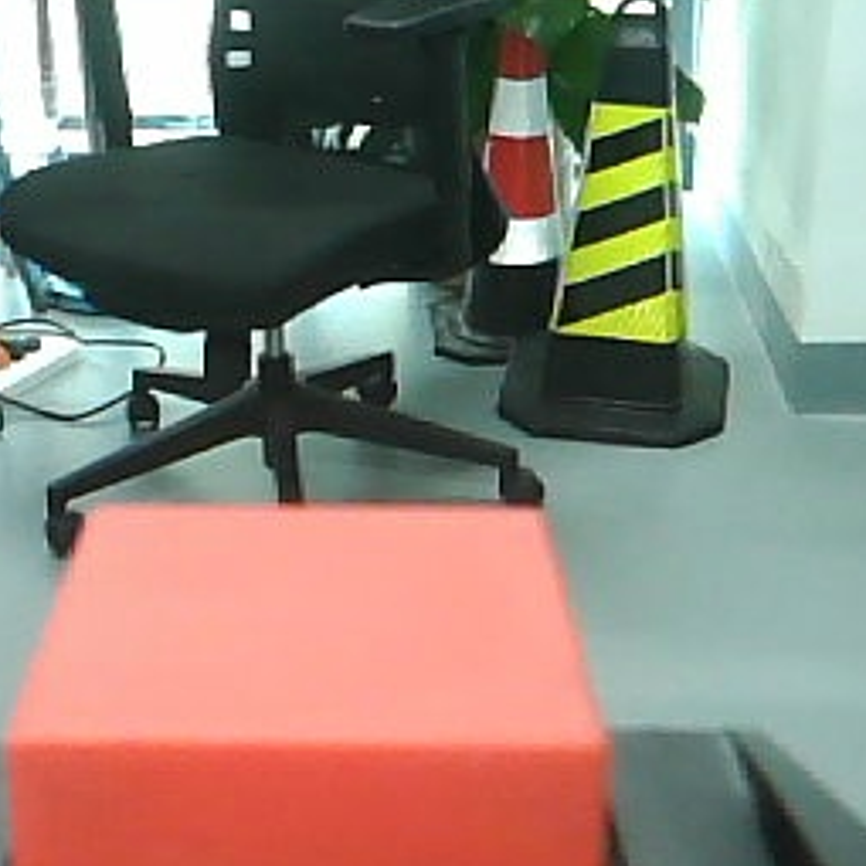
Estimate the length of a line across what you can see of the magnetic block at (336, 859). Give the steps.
Real span ~ 3.1 cm
Edge pixels: (12, 852), (607, 865)
Span in the image = sqrt((607 - 12)**2 + (865 - 852)**2) = 595 px
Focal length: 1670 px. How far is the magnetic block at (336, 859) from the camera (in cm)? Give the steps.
Depth = focal length * real span / span in the image = 1670 * 3.1 / 595 = 8.7 cm
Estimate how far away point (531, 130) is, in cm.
257.2
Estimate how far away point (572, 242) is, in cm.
238.1
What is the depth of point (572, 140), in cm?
259.8
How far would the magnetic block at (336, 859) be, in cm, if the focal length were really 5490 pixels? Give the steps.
Depth = focal length * real span / span in the image = 5490 * 3.1 / 595 = 28.6 cm
